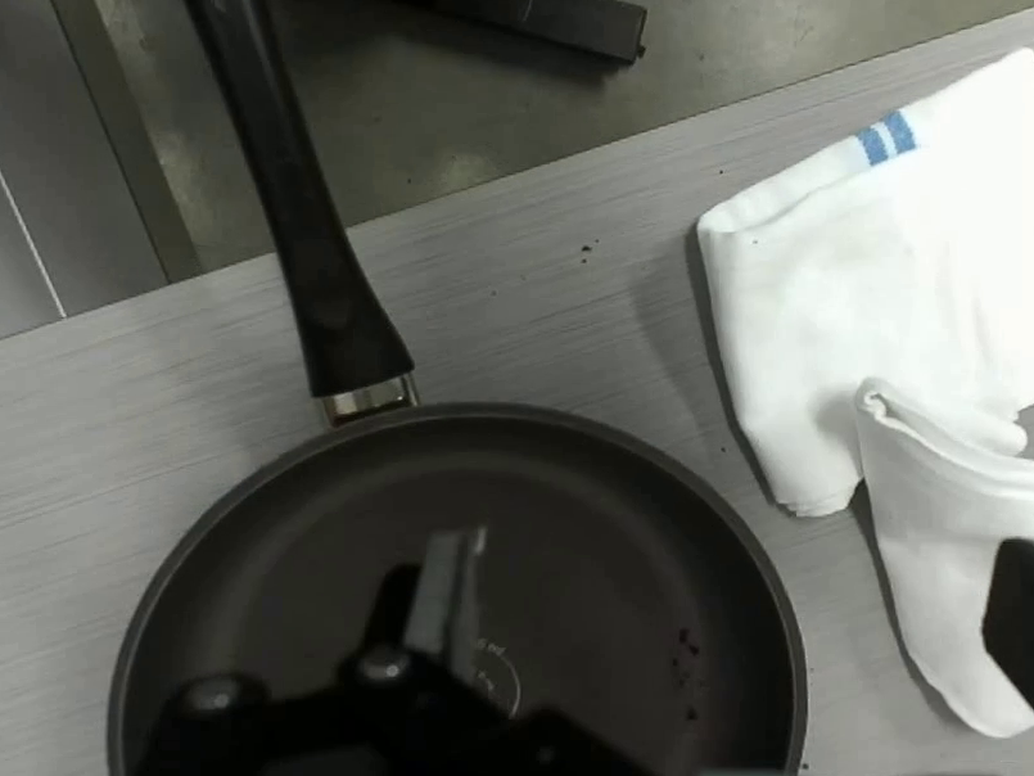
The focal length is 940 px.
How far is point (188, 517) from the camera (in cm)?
45.5
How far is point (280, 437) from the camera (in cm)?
45.0
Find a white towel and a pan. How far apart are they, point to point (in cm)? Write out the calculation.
White towel: at (906, 261), depth ≈ 44.4 cm
Pan: at (637, 618), depth ≈ 48.4 cm
Gap in the image plane ≈ 21.4 cm
Depth gap = 48.4 - 44.4 = 4.0 cm
Total distance = sqrt(gap in the image plane^2 + depth gap^2) = sqrt(21.4^2 + 4.0^2) = 21.8 cm
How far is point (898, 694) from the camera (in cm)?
52.2
